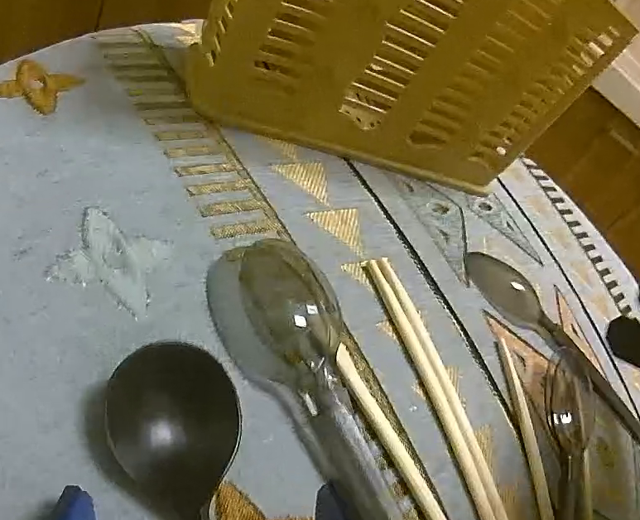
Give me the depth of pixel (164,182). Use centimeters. Measured from the camera, pixel (164,182) is 17.9 centimeters away.
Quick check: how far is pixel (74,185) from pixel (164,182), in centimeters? The distance separating pixel (74,185) and pixel (164,182) is roughly 3.3 centimeters.
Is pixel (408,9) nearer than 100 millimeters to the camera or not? No
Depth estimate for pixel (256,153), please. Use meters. The range from the camera to pixel (256,153) is 0.213 meters.
